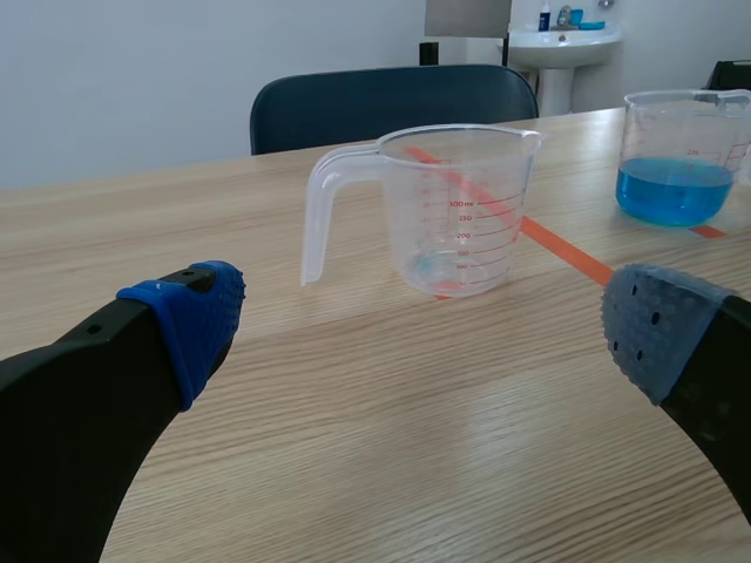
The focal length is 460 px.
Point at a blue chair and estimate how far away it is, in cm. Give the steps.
Pixel: (376, 104)
Opposite edges: (250, 118), (527, 82)
Span in the image = √((527 − 250)² + (118 − 82)²) = 279 px
Actual span ≈ 42.5 cm
Depth = focal length × actual span ÷ span in the image = 460 × 42.5 ÷ 279 = 70.1 cm
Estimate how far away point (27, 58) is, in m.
1.25
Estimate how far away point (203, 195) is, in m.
0.47
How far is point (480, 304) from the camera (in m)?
0.28
